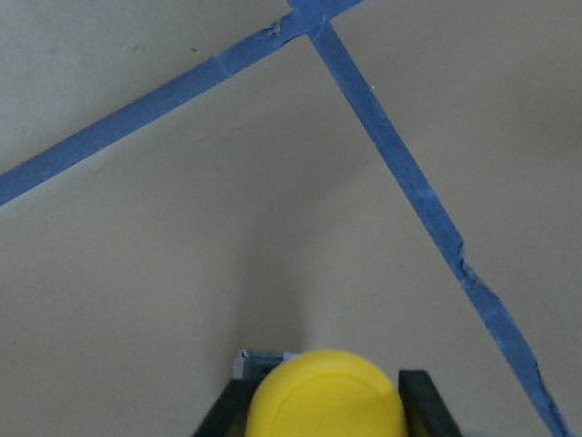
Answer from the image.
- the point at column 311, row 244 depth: 22.7 cm
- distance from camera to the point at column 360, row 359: 15.2 cm
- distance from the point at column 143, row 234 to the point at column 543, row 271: 15.1 cm
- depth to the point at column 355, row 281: 22.7 cm
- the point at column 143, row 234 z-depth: 22.5 cm
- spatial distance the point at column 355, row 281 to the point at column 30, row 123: 13.5 cm
